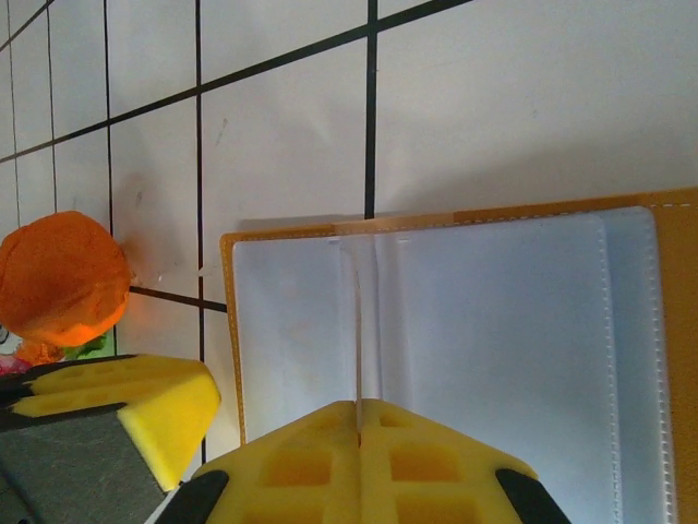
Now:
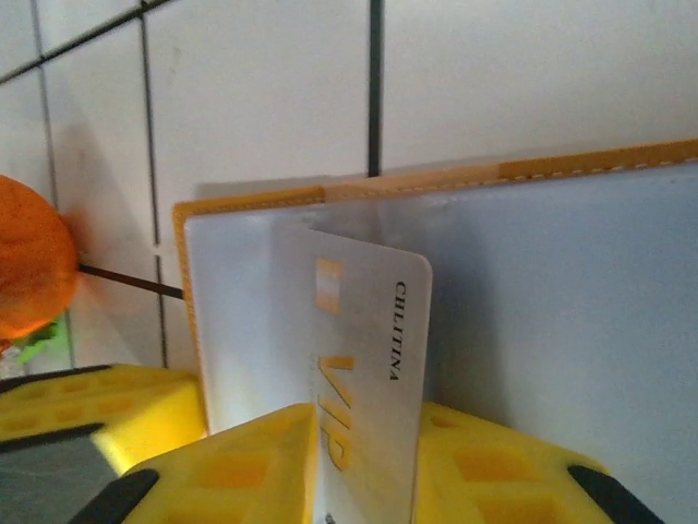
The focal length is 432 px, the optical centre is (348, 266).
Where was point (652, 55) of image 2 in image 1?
[538, 145]
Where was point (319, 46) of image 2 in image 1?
[331, 125]
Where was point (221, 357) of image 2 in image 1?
[252, 355]
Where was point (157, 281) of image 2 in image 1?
[199, 297]
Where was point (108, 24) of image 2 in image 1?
[170, 97]
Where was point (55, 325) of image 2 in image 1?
[104, 339]
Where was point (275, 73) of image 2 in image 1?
[299, 142]
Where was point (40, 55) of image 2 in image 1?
[110, 118]
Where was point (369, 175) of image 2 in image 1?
[365, 217]
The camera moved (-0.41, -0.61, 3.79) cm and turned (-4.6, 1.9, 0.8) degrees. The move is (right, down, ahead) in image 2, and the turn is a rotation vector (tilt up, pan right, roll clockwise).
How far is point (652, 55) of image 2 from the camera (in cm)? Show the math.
In image 1: (538, 145)
Lens distortion: small
Corrected for the turn = (538, 145) rotated by (4.6, -1.9, -0.8) degrees = (524, 106)
Shift in x = 524 − 652 = -128 px
Pixels from centre = 524 − 348 = 176 px
Depth = (focal length × move right − pixels from centre × move ahead) / shift = (432 × (-0.41) − 176 × 3.79) / (-128) = (-177.12 − 667.04) / (-128) = -844.16 / (-128) = 6.6 cm
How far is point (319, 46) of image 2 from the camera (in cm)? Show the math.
In image 1: (331, 125)
Lens distortion: small
Corrected for the turn = (331, 125) rotated by (4.6, -1.9, -0.8) degrees = (314, 86)
Shift in y = 86 − 46 = 40 px
Pixels from centre = 86 − 266 = -180 px
Depth = (focal length × move down − pixels from centre × move ahead) / shift = (432 × (-0.61) − (-180) × 3.79) / 40 = (-263.52 − (-682.2)) / 40 = 418.68 / 40 = 10.5 cm
